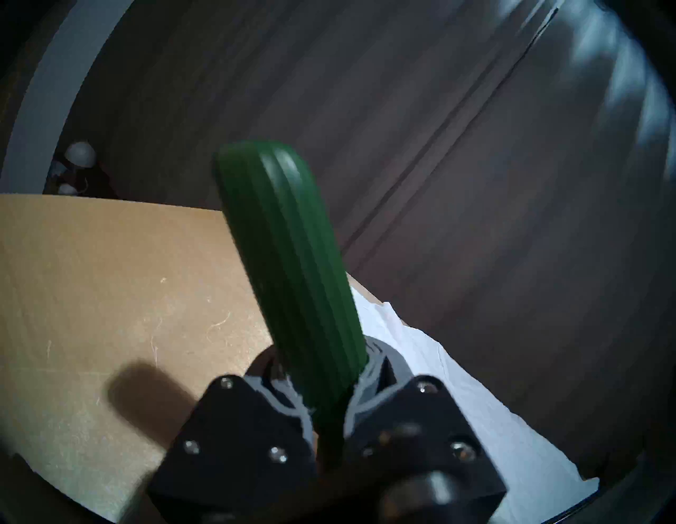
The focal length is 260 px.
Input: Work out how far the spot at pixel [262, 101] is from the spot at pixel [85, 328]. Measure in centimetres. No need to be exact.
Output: Somewhere around 124 centimetres.
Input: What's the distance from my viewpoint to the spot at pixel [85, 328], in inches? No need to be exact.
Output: Somewhere near 4 inches.
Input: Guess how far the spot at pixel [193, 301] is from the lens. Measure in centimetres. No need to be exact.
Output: It's 17 centimetres away.
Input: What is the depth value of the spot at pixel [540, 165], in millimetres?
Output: That's 840 millimetres.
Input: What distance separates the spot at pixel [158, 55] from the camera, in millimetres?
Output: About 1188 millimetres.
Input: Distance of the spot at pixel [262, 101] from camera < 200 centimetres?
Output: Yes
